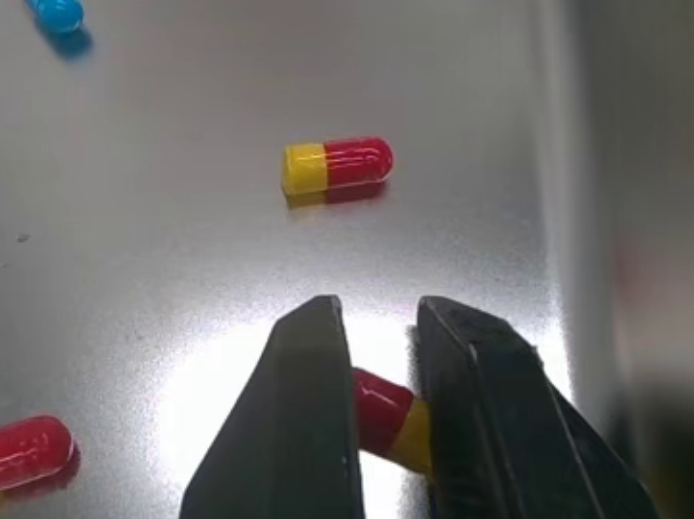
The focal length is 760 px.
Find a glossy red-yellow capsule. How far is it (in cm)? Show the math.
Pixel: (345, 162)
Opposite edges: (283, 171), (392, 159)
Apparent span = sqrt((392 - 283)^2 + (171 - 159)^2) = 110 px
True span ≈ 1.7 cm
Distance from the camera = focal length * true span / apparent span = 760 * 1.7 / 110 = 11.7 cm
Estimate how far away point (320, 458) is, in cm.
6.6
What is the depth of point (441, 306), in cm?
9.8
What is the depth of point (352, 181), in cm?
11.6
